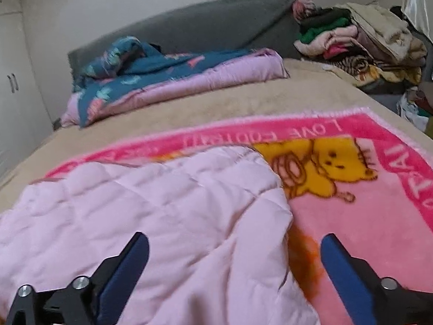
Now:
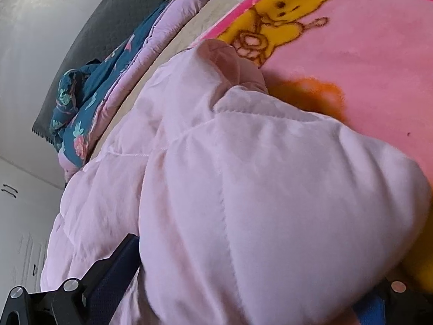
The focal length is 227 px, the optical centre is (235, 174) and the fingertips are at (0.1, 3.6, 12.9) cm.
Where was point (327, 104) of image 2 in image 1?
[314, 270]
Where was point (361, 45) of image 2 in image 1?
[362, 238]
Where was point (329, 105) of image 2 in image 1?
[315, 271]
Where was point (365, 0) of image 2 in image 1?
[390, 199]
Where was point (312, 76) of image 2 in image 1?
[317, 240]
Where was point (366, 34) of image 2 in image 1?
[369, 233]
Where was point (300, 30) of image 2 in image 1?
[332, 192]
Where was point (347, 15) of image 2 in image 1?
[369, 204]
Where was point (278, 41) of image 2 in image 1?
[312, 188]
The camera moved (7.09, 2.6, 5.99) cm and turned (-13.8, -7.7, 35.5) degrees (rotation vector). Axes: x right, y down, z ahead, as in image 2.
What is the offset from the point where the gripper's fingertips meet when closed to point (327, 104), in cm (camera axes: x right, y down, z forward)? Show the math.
Match in image 1: (314, 270)
Lens distortion: too large to triangulate
Depth ≈ 14.9 cm
Right of the camera ≈ 6.7 cm
Down from the camera ≈ -5.1 cm
From the fingertips = (right, down, depth) − fingertips = (6.7, -5.1, 14.9) − (0.1, 3.6, 12.9) = (6.6, -8.7, 2.0) cm
Between the fingers? no
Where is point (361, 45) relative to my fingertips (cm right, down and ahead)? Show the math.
Match in image 1: (362, 238)
Lens distortion: too large to triangulate
Depth ≈ 14.4 cm
Right of the camera ≈ 10.5 cm
Down from the camera ≈ -10.6 cm
From the fingertips = (right, down, depth) − fingertips = (10.5, -10.6, 14.4) − (0.1, 3.6, 12.9) = (10.4, -14.2, 1.5) cm
Between the fingers? no
